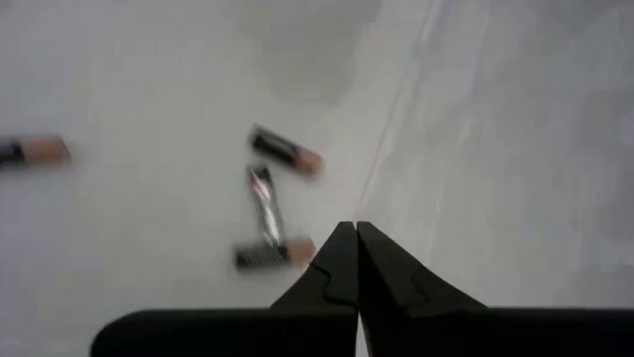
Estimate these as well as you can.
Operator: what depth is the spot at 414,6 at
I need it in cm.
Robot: approximately 28.3 cm
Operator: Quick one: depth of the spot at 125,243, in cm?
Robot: approximately 19.5 cm
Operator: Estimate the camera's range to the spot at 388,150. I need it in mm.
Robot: approximately 244 mm
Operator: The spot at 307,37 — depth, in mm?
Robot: approximately 254 mm
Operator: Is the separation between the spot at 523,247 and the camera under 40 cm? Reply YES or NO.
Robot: YES
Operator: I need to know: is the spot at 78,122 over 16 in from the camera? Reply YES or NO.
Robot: NO
